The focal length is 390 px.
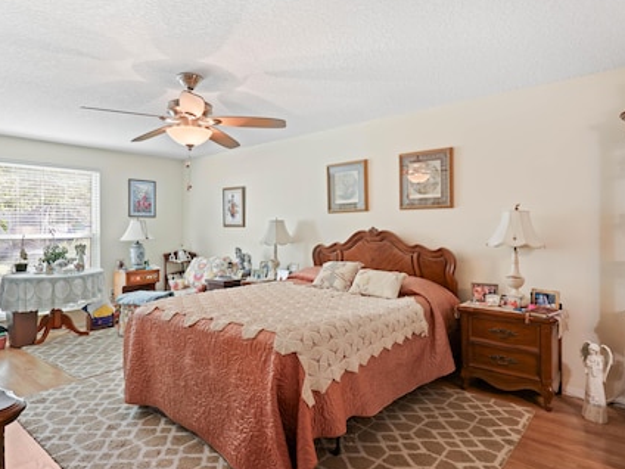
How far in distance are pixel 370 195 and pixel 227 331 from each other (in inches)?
99.3

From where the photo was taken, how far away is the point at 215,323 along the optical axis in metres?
2.48

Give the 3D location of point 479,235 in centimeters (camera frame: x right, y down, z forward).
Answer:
(153, 0, 368)

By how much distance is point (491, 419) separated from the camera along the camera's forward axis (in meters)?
2.84

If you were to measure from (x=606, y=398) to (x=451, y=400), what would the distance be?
43.8 inches

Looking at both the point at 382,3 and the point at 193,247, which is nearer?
the point at 382,3

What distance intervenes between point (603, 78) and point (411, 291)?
2.19 metres

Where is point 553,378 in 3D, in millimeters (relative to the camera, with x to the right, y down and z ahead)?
(1782, 1060, 3027)

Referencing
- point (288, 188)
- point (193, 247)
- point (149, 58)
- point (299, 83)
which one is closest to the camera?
point (149, 58)

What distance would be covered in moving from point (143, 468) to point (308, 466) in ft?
3.21

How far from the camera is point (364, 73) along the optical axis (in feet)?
9.81

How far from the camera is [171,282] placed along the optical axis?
17.7 ft

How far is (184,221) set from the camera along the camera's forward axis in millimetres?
6735

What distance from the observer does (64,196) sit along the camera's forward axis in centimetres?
538

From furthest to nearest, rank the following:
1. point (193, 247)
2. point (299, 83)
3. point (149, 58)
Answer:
point (193, 247)
point (299, 83)
point (149, 58)

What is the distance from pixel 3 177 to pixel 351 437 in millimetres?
5137

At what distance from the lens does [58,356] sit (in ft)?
13.5

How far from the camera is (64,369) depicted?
3727mm

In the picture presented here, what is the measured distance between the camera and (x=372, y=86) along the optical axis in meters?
3.28

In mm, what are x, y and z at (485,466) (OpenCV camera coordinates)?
(964, 1294, 2285)

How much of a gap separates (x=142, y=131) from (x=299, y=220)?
220cm

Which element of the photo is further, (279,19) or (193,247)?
(193,247)

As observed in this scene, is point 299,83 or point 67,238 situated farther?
point 67,238
